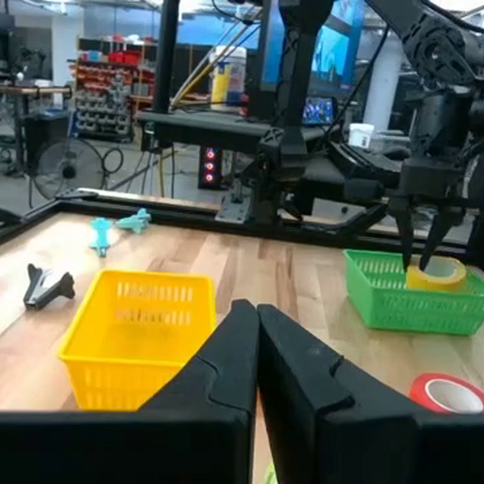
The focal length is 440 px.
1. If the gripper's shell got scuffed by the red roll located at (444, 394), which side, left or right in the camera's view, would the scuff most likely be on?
Right.
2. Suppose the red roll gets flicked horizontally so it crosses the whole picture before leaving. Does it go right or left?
Left.
